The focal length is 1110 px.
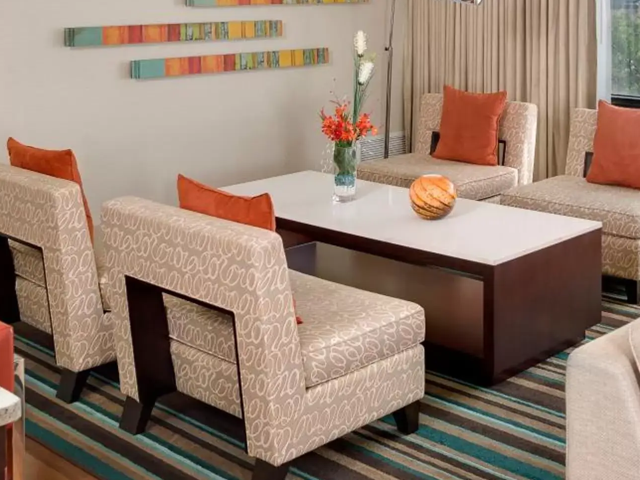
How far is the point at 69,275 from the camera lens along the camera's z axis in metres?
3.70

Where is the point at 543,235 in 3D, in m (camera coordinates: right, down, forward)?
(0.83, -0.02, 4.08)

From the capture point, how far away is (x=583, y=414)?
2123mm

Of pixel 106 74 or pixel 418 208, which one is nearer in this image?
pixel 418 208

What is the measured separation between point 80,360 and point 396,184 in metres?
2.30

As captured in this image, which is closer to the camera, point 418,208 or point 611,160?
point 418,208

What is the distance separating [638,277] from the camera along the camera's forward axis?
15.6 feet

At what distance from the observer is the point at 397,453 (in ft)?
11.2

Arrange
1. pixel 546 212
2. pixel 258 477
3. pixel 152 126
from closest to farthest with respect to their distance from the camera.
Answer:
pixel 258 477 → pixel 546 212 → pixel 152 126

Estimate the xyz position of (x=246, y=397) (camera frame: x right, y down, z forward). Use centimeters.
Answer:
(-19, 42, 304)

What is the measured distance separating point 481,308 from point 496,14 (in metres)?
2.92

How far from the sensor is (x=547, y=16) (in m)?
6.24

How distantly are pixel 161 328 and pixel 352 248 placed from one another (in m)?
0.99

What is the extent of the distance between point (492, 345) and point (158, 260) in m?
1.25

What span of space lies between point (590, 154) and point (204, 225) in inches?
116

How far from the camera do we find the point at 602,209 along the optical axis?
4.85 meters

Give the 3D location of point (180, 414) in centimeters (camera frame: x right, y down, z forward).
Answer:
(-45, 56, 374)

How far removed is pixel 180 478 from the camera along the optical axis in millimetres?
3285

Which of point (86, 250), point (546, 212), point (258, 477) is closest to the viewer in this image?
point (258, 477)

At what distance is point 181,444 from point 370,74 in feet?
8.40

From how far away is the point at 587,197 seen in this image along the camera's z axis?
502 centimetres

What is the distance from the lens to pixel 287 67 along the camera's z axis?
20.7 feet

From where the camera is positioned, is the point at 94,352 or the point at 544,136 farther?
the point at 544,136
